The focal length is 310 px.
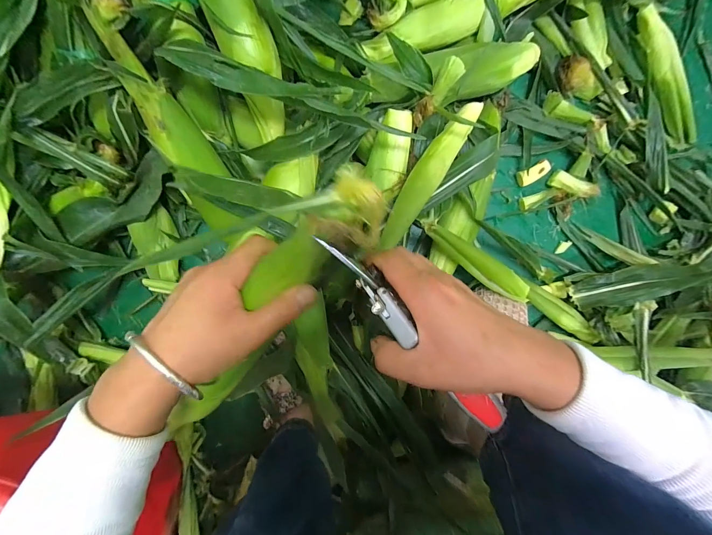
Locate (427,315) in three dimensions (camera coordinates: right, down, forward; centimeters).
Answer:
(4.6, 3.0, 19.9)

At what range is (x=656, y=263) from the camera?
1.513 feet

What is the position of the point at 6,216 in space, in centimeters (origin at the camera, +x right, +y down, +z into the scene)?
(-38.7, -5.6, 34.5)

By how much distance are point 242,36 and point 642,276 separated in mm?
596

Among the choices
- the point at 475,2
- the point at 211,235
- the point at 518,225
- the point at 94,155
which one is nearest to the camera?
the point at 211,235

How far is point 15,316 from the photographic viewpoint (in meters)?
0.352

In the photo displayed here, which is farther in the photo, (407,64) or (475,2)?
(475,2)

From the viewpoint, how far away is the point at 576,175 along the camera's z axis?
46.2 centimetres

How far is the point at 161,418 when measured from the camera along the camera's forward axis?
0.199 metres

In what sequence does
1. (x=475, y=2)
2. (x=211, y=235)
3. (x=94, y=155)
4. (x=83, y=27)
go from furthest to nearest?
(x=475, y=2), (x=94, y=155), (x=83, y=27), (x=211, y=235)

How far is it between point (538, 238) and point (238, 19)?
0.485 meters

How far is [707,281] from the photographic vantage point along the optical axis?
44.6 centimetres

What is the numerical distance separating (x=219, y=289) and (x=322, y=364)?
0.704 ft

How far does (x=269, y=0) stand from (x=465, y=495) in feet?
1.911

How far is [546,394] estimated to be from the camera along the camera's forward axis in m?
0.182

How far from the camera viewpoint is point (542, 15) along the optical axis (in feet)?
1.464

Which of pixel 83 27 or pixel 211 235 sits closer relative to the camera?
pixel 211 235

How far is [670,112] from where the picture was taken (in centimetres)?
46.2

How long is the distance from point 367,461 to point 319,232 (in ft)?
1.102

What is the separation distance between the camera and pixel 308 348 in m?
0.389

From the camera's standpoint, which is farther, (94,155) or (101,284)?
(101,284)

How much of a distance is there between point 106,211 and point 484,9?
54.6cm

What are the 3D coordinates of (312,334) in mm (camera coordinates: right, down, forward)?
(-56, 85, 395)
